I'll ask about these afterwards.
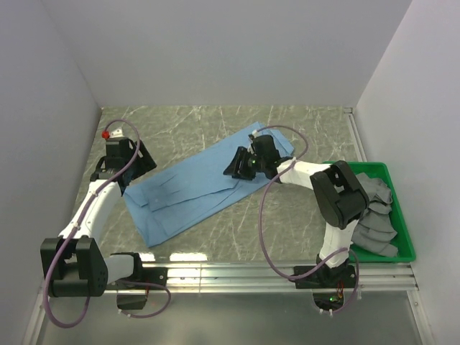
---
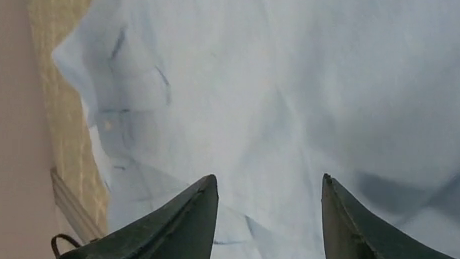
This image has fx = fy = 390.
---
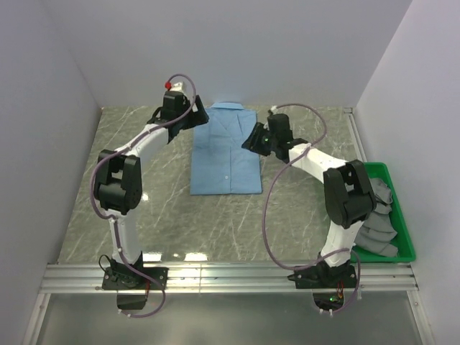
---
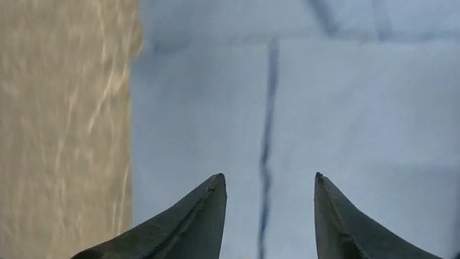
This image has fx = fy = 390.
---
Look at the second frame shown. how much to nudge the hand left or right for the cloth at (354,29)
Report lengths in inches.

Roughly 1.3 inches right.

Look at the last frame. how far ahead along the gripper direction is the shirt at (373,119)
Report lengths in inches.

Estimated 2.8 inches.

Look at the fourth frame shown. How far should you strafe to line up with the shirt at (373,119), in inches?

About 2.2 inches right, I think.

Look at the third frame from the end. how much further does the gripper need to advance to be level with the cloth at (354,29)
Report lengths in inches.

2.1 inches forward.

